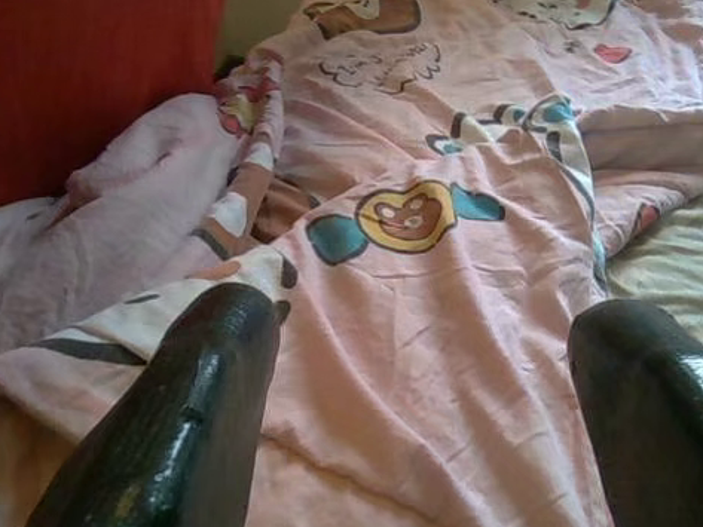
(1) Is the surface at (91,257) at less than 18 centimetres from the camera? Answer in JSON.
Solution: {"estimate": false}
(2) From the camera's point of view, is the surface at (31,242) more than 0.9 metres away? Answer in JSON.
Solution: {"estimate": false}
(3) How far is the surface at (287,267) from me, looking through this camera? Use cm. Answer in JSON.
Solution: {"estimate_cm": 36.5}
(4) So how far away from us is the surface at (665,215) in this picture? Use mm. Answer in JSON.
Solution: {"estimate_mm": 533}
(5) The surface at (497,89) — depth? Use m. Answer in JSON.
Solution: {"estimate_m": 0.684}
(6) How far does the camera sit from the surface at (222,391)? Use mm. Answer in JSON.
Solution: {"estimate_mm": 73}
